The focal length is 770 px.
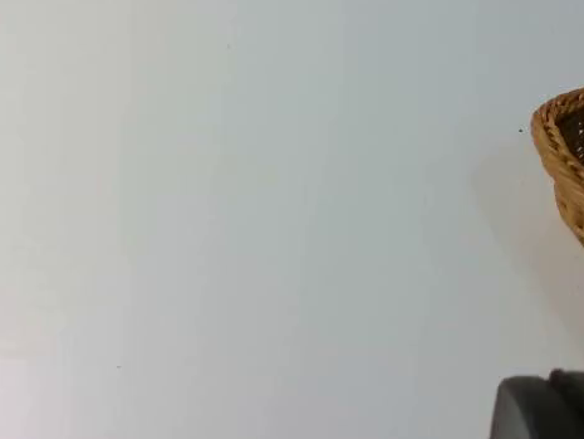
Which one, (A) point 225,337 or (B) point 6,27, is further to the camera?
(B) point 6,27

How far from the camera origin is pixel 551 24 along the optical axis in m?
0.639

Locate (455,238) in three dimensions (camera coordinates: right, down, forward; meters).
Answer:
(0.103, 0.012, 0.491)

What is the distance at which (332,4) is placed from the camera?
660 millimetres

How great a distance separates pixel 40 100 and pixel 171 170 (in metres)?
0.130

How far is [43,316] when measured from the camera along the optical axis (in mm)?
449

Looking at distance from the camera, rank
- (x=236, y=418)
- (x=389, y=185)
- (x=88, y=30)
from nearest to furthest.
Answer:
(x=236, y=418)
(x=389, y=185)
(x=88, y=30)

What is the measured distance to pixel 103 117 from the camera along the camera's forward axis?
1.852 feet

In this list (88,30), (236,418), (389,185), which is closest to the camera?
(236,418)

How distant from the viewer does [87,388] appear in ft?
1.373

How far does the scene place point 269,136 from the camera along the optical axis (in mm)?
552

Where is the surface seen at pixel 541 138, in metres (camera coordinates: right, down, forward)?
(0.150, -0.048, 0.471)

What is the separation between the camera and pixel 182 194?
514 mm

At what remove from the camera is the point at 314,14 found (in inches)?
25.60

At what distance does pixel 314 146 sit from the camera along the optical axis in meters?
0.545

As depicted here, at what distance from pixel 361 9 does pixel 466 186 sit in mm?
214

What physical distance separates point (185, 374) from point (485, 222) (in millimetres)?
214

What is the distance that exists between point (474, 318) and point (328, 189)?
0.427 ft

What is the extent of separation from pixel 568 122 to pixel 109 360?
317 millimetres

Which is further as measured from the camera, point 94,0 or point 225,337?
point 94,0

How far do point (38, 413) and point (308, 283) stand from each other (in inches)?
6.62

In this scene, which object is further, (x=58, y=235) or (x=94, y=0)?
(x=94, y=0)

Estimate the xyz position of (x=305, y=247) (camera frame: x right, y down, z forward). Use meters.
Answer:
(0.009, 0.017, 0.485)
